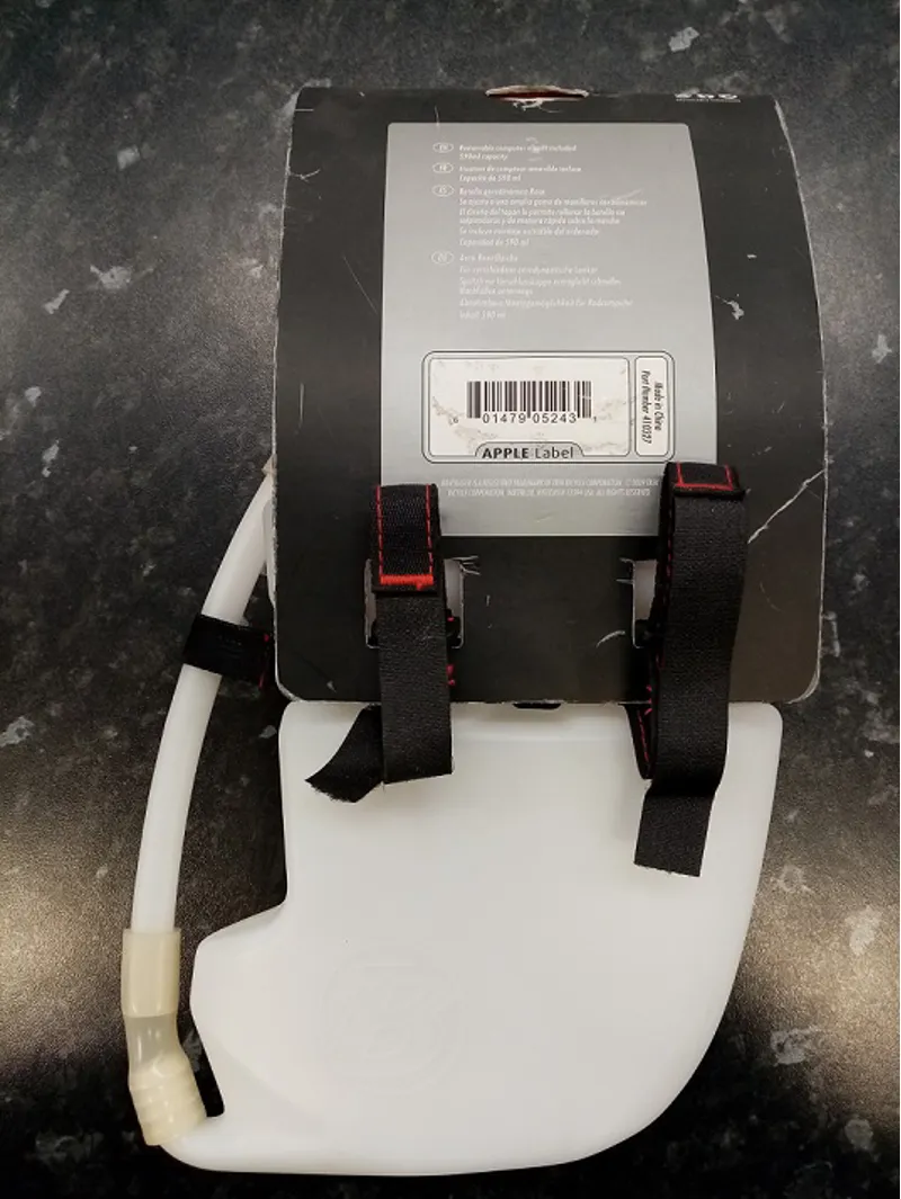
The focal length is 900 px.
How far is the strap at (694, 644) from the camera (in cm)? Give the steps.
Opposite edges: (705, 465), (663, 870)
Physical size ≈ 10.2 cm
Size in the image = √((705 − 663)² + (870 − 465)²) = 407 px
Depth = focal length × physical size / size in the image = 900 × 10.2 / 407 = 22.6 cm
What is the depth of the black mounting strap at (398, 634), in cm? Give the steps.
Opposite edges: (380, 486), (380, 785)
Physical size ≈ 7.7 cm
Size in the image = 785 − 486 = 299 px
Depth = focal length × physical size / size in the image = 900 × 7.7 / 299 = 23.2 cm
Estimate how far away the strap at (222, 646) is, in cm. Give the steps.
Opposite edges: (185, 640), (272, 662)
Physical size ≈ 2.6 cm
Size in the image = √((272 − 185)² + (662 − 640)²) = 90 px
Depth = focal length × physical size / size in the image = 900 × 2.6 / 90 = 26.0 cm
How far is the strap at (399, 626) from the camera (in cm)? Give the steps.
Opposite edges: (427, 484), (353, 803)
Physical size ≈ 8.4 cm
Size in the image = √((427 − 353)² + (803 − 484)²) = 327 px
Depth = focal length × physical size / size in the image = 900 × 8.4 / 327 = 23.1 cm
